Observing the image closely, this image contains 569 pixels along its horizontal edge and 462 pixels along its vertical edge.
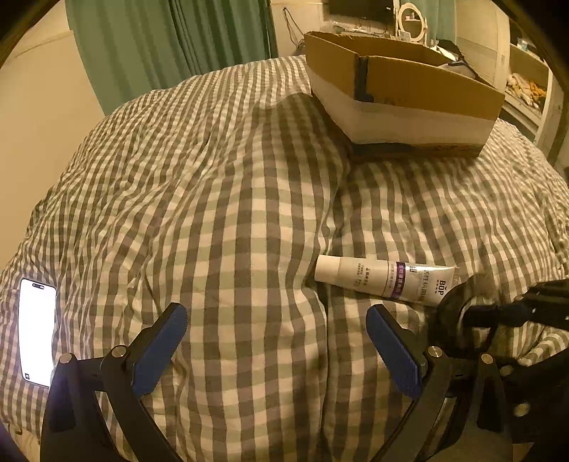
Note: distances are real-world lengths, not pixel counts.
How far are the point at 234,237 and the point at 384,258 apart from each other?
4.36 inches

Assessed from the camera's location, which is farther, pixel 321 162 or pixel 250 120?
pixel 250 120

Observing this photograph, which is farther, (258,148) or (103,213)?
(103,213)

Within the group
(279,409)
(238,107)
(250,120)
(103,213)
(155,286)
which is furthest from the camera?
(238,107)

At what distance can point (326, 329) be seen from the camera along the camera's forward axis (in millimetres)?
141

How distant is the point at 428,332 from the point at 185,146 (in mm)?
332

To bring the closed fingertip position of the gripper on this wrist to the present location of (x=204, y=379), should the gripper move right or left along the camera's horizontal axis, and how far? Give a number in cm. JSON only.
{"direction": "left", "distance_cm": 4.0}

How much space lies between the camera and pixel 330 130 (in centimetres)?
21.4

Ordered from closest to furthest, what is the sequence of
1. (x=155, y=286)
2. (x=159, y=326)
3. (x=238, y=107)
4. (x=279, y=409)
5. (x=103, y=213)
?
(x=159, y=326) → (x=279, y=409) → (x=155, y=286) → (x=103, y=213) → (x=238, y=107)

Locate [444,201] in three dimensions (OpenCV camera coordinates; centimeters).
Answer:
(16.2, -4.0, 16.2)

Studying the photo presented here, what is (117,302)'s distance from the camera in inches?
5.70

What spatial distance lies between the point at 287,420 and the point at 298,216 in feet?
0.46

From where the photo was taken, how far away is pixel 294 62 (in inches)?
16.77

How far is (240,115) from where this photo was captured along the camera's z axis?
0.28 meters

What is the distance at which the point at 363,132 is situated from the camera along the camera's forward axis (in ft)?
0.54

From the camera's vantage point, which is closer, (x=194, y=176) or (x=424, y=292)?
(x=424, y=292)

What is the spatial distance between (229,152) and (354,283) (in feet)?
0.56

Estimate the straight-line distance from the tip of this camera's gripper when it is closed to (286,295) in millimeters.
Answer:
8

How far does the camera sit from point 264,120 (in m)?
0.24

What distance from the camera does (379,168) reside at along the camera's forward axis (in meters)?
0.19

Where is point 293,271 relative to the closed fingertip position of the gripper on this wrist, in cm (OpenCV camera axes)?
(1.2, -1.7, 1.1)

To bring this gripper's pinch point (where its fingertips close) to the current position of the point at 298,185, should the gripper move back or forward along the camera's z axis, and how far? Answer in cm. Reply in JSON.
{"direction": "forward", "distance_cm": 2.9}

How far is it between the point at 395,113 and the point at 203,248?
18.7 cm

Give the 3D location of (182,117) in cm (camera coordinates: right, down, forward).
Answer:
(-16.5, -22.1, 31.4)

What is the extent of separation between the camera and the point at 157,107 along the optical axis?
34.1 centimetres

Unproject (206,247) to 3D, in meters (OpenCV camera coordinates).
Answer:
(-0.045, 0.003, 0.136)
